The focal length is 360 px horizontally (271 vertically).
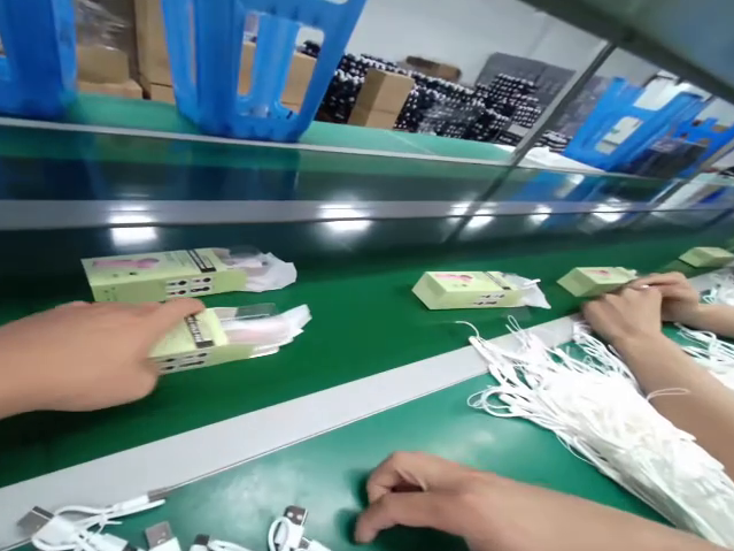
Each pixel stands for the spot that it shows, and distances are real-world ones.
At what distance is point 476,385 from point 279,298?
0.799 feet

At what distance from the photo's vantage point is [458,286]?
47.6cm

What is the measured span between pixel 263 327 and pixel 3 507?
8.59 inches

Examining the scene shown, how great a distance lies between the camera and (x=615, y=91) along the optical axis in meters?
2.199

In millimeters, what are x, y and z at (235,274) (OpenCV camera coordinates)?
(-140, -2, 366)

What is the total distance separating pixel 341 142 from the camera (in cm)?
122.7

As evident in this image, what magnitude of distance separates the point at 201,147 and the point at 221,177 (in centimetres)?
14.5

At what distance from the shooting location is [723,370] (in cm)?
56.6

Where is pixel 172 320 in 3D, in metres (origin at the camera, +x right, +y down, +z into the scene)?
(-0.136, 0.040, 0.229)

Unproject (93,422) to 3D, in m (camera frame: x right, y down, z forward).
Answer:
(-0.189, 0.134, 0.206)

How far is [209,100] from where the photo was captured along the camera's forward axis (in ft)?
2.652

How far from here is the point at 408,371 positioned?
36.5cm

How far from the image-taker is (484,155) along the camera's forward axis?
5.452 ft

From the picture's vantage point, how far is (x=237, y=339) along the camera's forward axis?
0.278 metres

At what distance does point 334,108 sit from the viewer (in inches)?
178.29
